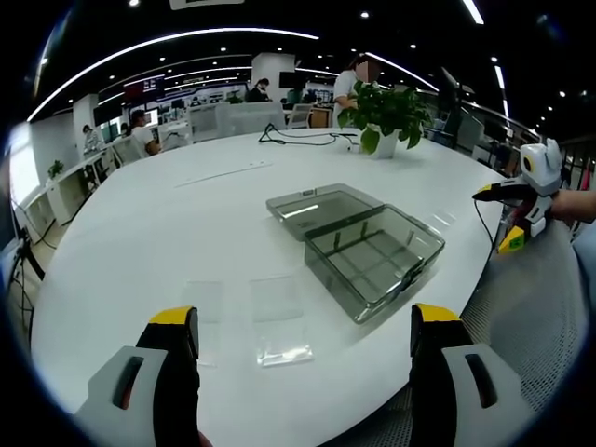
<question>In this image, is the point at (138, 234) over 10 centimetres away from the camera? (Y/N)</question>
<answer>Y</answer>
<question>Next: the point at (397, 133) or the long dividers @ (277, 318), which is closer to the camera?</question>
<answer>The long dividers @ (277, 318)</answer>
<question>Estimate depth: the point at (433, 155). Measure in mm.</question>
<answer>907 millimetres</answer>
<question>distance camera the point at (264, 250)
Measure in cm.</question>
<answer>26.4 centimetres</answer>
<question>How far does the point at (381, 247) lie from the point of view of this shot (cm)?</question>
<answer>27.2 centimetres</answer>
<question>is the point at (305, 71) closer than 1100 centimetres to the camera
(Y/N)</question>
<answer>Y</answer>
